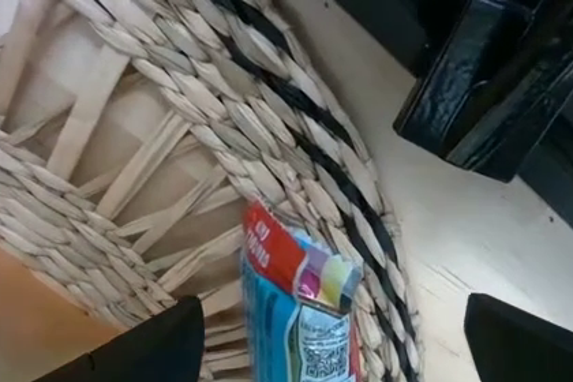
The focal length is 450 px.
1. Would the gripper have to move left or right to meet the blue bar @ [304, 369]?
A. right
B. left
B
